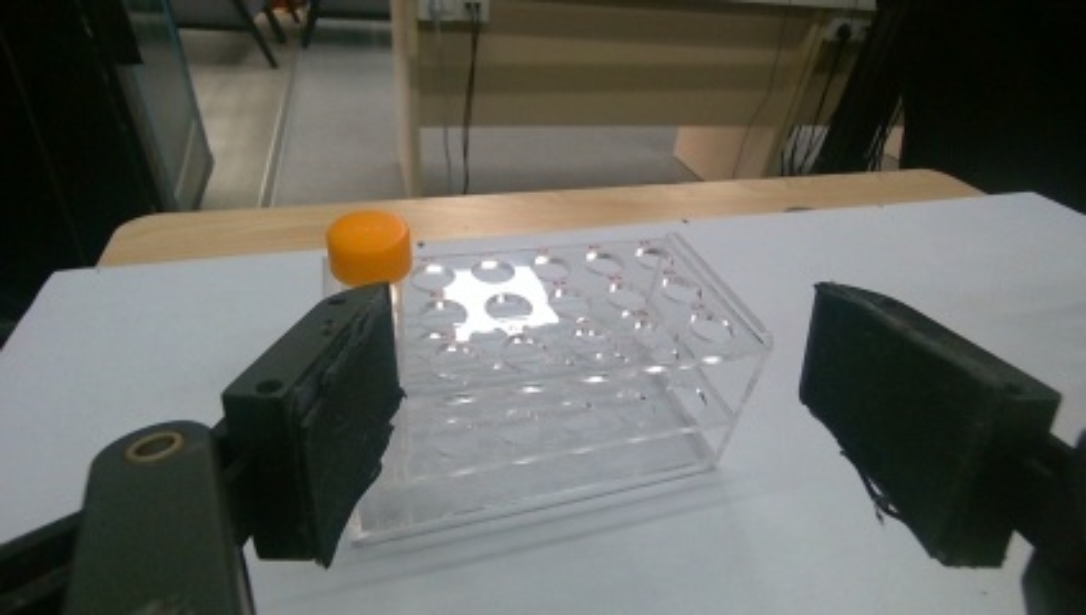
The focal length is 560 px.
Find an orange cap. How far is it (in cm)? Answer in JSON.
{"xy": [367, 234], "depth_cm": 14.0}
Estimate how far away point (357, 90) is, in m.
2.722
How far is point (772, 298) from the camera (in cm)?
35.4
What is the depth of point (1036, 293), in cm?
39.1
